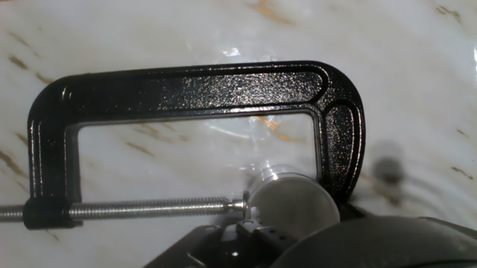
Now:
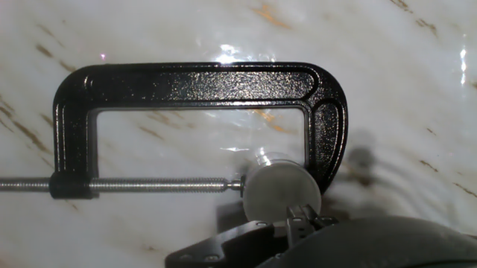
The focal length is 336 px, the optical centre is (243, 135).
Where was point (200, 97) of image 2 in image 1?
[192, 106]
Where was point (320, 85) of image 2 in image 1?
[330, 85]
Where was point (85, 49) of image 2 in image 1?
[63, 58]
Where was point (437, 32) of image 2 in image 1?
[461, 19]
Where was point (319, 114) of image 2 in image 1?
[330, 118]
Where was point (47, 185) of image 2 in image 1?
[21, 214]
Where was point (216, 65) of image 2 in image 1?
[209, 68]
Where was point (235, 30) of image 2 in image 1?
[230, 28]
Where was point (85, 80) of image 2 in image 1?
[63, 92]
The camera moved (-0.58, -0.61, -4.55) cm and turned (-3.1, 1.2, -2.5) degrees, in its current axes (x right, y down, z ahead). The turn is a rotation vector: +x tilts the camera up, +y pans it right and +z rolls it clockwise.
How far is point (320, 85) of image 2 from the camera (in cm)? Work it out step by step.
Match in image 1: (330, 85)
Lens distortion: small
With the camera's turn undone = (330, 85) rotated by (3.1, -1.2, 2.5) degrees = (326, 70)
Parallax in y = 70 − 85 = -15 px
Pixels from centre = 70 − 135 = -65 px
Depth = (focal length × move down − pixels from centre × move ahead) / parallax = (336 × (-0.61) − (-65) × (-4.55)) / (-15) = (-204.96 − 295.75) / (-15) = -500.71 / (-15) = 33.4 cm
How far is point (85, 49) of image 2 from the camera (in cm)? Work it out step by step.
Match in image 1: (63, 58)
Lens distortion: small
With the camera's turn undone = (63, 58) rotated by (3.1, -1.2, 2.5) degrees = (55, 29)
Parallax in x = 55 − 85 = -30 px
Pixels from centre = 55 − 243 = -188 px
Depth = (focal length × move right − pixels from centre × move ahead) / parallax = (336 × (-0.58) − (-188) × (-4.55)) / (-30) = (-194.88 − 855.4) / (-30) = -1050.28 / (-30) = 35.0 cm
